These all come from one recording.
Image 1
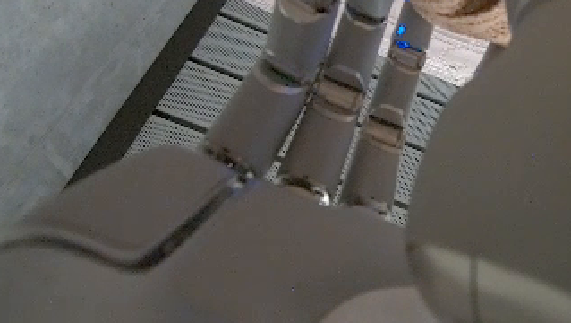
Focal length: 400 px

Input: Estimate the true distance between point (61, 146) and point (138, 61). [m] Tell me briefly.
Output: Straight-line distance, point (61, 146) to point (138, 61): 0.29 meters.
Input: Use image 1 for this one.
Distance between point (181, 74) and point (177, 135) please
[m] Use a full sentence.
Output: Taking depth into account, point (181, 74) and point (177, 135) are 0.19 meters apart.
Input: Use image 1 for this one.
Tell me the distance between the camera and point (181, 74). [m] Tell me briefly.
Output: In camera coordinates, point (181, 74) has a depth of 1.32 meters.
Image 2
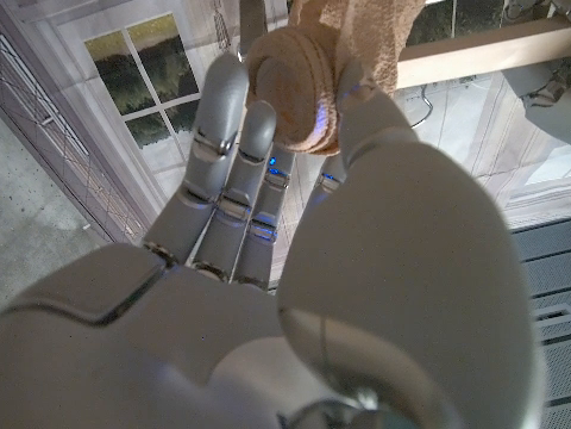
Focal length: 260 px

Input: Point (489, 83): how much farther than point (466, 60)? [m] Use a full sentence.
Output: The distance from the camera to point (489, 83) minus the distance to point (466, 60) comes out to 0.31 meters.
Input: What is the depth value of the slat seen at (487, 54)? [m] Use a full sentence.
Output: The slat seen at (487, 54) is at a depth of 0.22 meters.
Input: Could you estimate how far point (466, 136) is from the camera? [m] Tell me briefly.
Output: Point (466, 136) appears at a camera distance of 0.58 meters.
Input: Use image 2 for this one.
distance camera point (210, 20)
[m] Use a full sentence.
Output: The estimated depth of point (210, 20) from the camera is 0.46 meters.
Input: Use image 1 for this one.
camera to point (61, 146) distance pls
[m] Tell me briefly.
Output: The distance between the lens and point (61, 146) is 1.11 meters.
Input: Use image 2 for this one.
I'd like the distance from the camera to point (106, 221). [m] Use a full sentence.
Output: Relative to the camera, point (106, 221) sits at a depth of 0.64 meters.
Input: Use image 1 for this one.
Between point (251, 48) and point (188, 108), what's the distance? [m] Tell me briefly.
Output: distance from point (251, 48) to point (188, 108) is roughly 0.28 meters
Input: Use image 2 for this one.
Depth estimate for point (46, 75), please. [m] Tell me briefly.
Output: Looking through the camera, point (46, 75) is about 0.45 meters away.
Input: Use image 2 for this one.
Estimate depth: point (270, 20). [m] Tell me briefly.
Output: The camera sees point (270, 20) at a depth of 0.46 meters.
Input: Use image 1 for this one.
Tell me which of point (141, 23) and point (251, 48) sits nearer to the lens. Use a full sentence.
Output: Checking point (141, 23) against point (251, 48), the one with less depth is point (141, 23).
